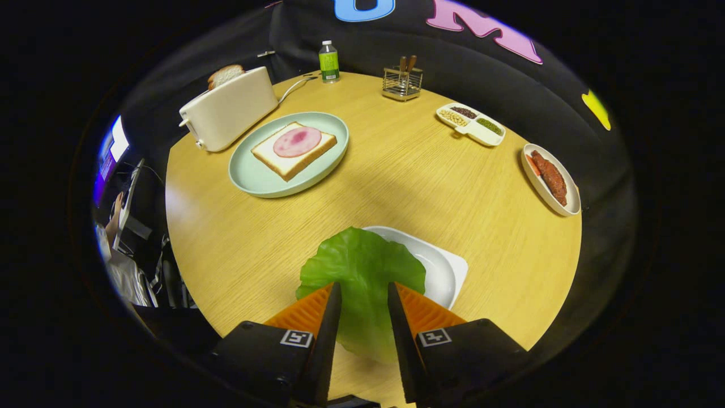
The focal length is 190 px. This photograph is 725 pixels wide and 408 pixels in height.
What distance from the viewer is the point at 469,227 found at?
0.695ft

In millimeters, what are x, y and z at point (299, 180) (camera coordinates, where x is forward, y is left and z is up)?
(242, 95, 49)

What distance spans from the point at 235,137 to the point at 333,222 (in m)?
0.322

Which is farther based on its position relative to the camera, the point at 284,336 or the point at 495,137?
the point at 495,137

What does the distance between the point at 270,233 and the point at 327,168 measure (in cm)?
12.1

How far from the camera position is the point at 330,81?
47.1 cm

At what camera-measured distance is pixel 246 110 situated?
0.920ft

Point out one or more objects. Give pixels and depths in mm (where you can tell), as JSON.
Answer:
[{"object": "round wooden table", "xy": [408, 181], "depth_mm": 256}, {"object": "green-labelled bottle", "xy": [328, 62]}, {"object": "green lettuce leaf", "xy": [362, 260], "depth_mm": 150}, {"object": "white toaster", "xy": [229, 110], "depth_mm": 237}, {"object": "bread slice", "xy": [225, 74]}, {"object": "pale green plate", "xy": [255, 178], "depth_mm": 240}]

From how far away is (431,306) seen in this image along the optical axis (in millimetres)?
100

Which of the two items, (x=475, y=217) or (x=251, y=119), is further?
(x=251, y=119)

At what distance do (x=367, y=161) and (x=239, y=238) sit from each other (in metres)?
0.230

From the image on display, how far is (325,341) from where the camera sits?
2.71 inches

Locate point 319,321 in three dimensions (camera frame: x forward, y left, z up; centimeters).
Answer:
(8.5, 2.8, -7.2)

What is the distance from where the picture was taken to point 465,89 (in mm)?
387

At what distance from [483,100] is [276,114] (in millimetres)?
588

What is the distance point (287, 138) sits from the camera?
25.5 centimetres

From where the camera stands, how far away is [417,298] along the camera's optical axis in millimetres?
112

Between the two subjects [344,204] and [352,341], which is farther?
[344,204]
